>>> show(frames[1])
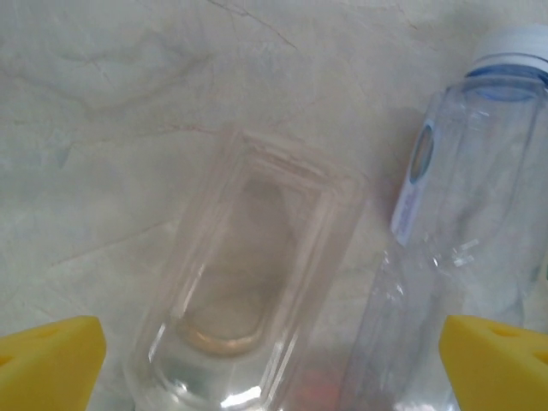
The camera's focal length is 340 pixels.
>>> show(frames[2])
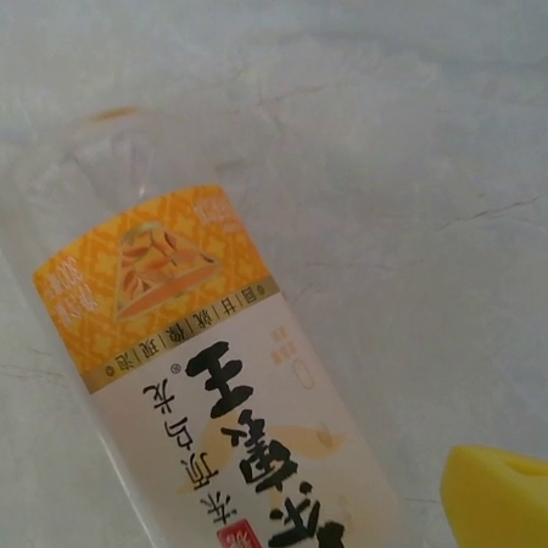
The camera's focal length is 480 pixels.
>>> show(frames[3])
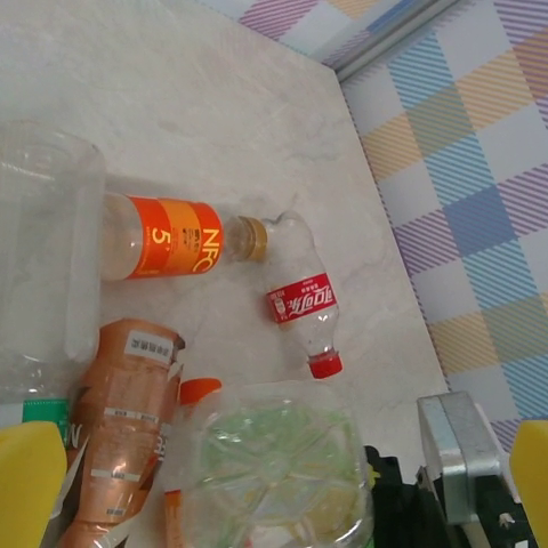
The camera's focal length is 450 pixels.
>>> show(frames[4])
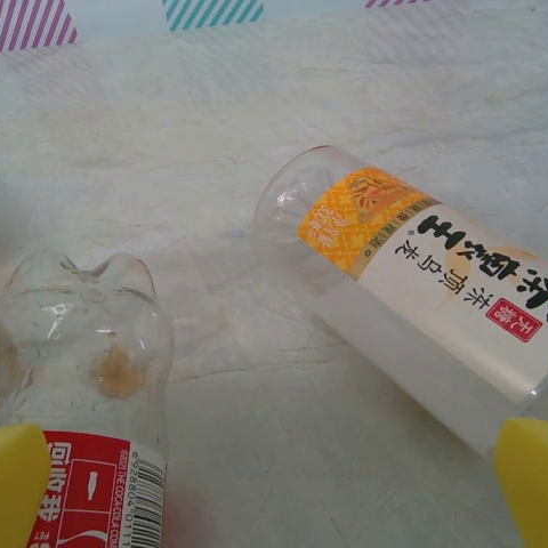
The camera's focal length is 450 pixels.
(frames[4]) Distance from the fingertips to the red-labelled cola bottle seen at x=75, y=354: 6.5 cm.
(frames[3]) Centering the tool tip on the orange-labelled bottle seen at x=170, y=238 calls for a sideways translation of 7.7 cm left.
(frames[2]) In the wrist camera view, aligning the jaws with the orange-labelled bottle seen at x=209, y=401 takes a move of 0.0 cm left and 1.3 cm up.
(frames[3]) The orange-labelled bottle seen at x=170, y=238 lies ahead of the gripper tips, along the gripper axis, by 21.7 cm.
